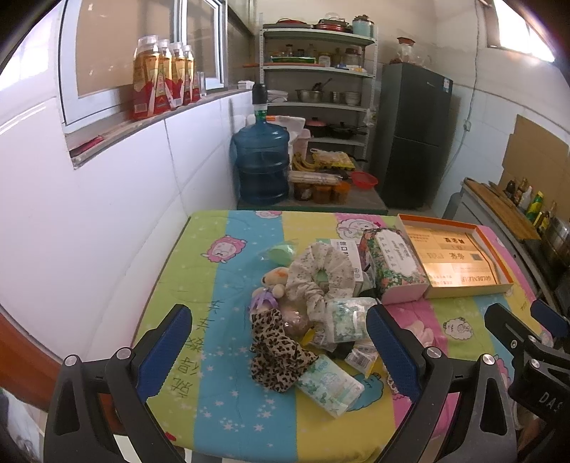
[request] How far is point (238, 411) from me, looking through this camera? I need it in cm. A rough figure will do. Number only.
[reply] 22
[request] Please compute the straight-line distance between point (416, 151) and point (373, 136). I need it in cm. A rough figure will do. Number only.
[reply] 54
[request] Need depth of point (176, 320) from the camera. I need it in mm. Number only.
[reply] 91
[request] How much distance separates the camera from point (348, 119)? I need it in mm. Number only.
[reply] 1946
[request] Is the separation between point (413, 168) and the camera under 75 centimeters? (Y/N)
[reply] N
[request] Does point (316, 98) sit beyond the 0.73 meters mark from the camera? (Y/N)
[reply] Y
